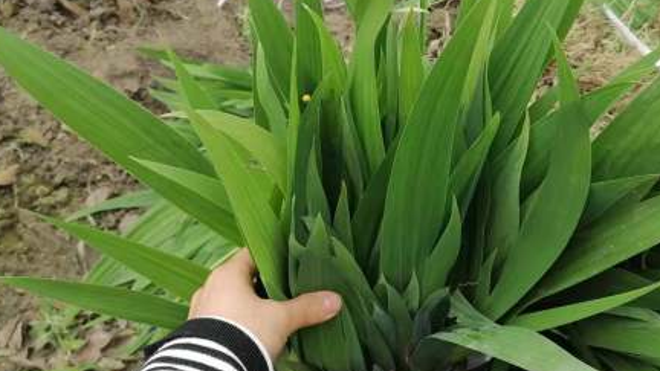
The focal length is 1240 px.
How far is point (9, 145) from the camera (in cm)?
154.7
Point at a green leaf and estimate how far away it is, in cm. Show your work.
Location: (428, 154)
Endpoints: (391, 283), (480, 2)
Apparent size = √((480 − 391)² + (283 − 2)²) = 295 px
Real size ≈ 20.0 cm
Depth = focal length × real size / apparent size = 1240 × 20.0 / 295 = 84.1 cm
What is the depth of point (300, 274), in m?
0.869
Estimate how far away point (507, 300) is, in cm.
88.0
